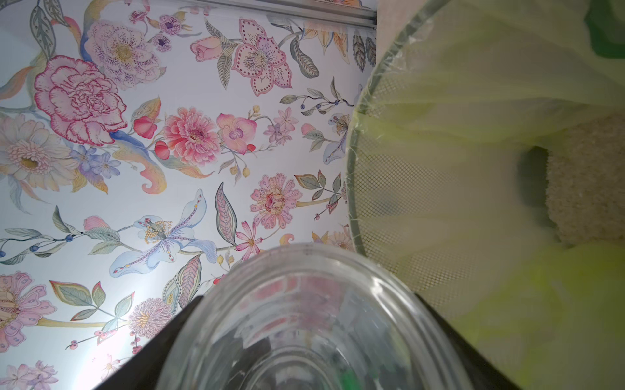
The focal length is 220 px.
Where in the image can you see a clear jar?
(304, 324)

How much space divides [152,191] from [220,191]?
0.152 m

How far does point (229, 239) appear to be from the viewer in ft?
1.969

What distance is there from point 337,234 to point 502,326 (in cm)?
55.9

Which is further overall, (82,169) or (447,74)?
(82,169)

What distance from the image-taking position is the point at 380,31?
1.823ft

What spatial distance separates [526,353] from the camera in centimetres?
13.3

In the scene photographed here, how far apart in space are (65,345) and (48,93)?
53.1 cm

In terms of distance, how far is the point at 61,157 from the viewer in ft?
1.504

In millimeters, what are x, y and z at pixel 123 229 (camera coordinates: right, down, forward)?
(-429, 95, 515)

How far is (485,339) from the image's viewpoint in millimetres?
145

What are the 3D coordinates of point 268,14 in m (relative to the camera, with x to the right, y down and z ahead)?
(-0.091, -0.402, 0.546)

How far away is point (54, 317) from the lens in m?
0.496

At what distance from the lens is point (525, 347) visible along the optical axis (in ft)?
0.445

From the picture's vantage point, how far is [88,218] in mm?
489

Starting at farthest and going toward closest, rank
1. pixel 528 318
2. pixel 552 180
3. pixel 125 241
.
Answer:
1. pixel 125 241
2. pixel 552 180
3. pixel 528 318

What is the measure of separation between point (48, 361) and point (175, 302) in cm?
27.6

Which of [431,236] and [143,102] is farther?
[143,102]
